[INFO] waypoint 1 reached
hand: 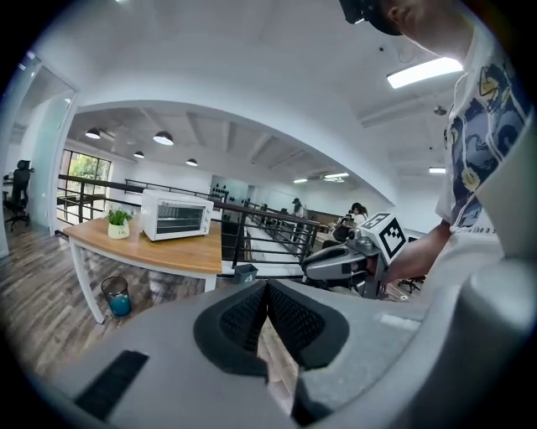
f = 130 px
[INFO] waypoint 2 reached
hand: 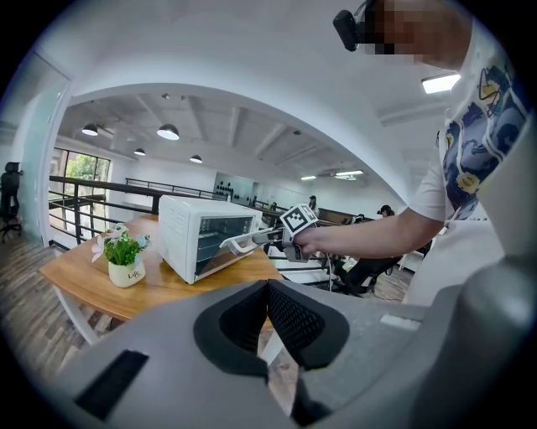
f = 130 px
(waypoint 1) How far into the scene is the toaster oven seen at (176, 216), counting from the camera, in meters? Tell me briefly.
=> About 0.68m.
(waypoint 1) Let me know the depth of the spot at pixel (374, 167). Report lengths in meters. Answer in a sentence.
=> The spot at pixel (374, 167) sits about 2.45m away.
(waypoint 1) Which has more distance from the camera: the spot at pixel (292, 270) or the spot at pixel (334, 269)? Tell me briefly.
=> Farther: the spot at pixel (292, 270)
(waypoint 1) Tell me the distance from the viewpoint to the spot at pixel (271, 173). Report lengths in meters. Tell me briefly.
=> 6.25m or so.
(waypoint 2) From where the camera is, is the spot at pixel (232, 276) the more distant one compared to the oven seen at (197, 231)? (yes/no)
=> Yes
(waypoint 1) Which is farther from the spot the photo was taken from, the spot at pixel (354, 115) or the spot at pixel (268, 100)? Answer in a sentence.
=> The spot at pixel (354, 115) sits farther back.
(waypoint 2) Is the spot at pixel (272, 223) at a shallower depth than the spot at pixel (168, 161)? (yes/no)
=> Yes
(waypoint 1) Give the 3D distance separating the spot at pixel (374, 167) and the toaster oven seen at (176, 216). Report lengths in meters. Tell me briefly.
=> 3.76m
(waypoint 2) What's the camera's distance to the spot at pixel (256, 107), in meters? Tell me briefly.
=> 1.23m or so.
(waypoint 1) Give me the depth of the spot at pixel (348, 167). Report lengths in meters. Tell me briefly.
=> 2.14m, roughly.
